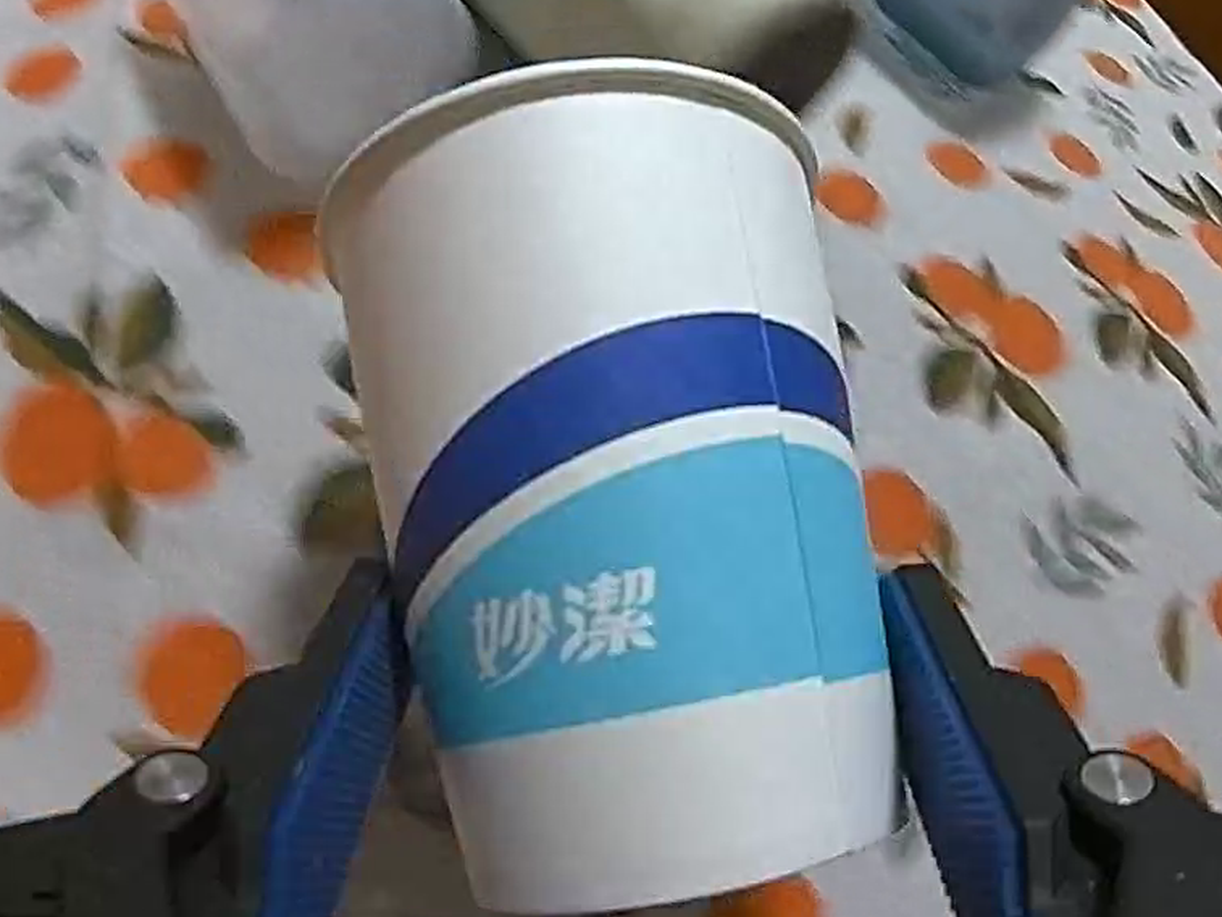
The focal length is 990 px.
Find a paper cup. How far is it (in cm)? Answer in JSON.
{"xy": [591, 330], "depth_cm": 9.8}
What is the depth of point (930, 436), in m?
0.217
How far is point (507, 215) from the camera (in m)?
0.102
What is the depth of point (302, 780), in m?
0.078
